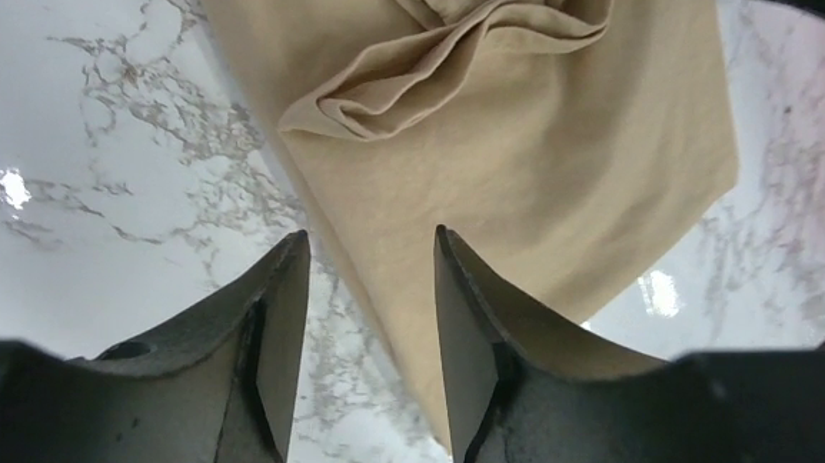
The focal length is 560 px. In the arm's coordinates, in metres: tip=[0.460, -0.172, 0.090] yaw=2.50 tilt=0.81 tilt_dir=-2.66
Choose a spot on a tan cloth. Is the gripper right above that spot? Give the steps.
Tan cloth: at (435, 73)
Going straight down, the gripper lands at: (286, 190)
Offset right in the picture: about 0.049 m
Offset up in the picture: about 0.045 m
Picture right, in the arm's axes = (cos(yaw), sin(yaw)) = (cos(2.50), sin(2.50)) = (-0.801, 0.598)
Picture up, in the arm's axes = (-sin(yaw), cos(yaw)) = (-0.598, -0.801)
Move = offset right * picture right + offset up * picture up = 0.049 * (-0.801, 0.598) + 0.045 * (-0.598, -0.801) = (-0.066, -0.007) m
Target = tip + move = (0.460, -0.172) + (-0.066, -0.007) = (0.394, -0.179) m
Length of the move = sqrt((-0.066)^2 + (-0.007)^2) = 0.066 m
Lined up (within 0.02 m)? 0.066 >= 0.02, so no
